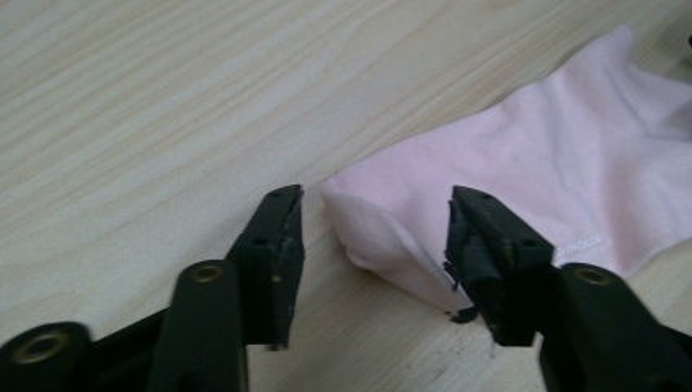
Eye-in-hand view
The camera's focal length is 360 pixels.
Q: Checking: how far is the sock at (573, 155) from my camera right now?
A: approx. 142 mm
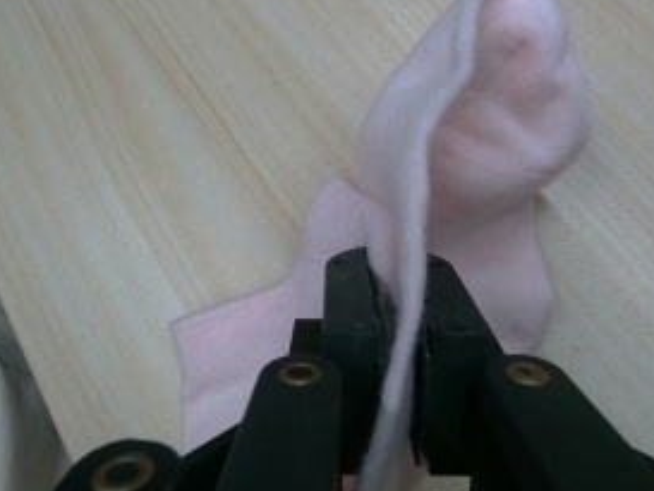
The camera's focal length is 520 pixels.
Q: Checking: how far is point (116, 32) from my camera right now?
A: approx. 168 mm
